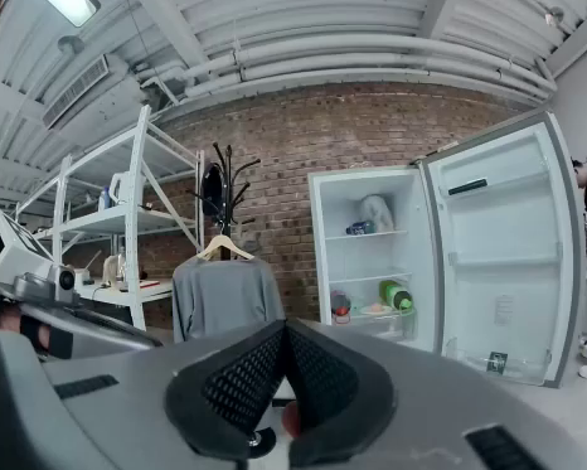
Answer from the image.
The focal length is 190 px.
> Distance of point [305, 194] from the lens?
Maybe 51 inches.
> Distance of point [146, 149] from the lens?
Maybe 36 inches.
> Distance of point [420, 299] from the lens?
Maybe 29 inches.
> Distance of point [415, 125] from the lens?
Maybe 50 inches.
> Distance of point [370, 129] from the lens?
Maybe 51 inches.
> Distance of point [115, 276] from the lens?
Maybe 31 inches.
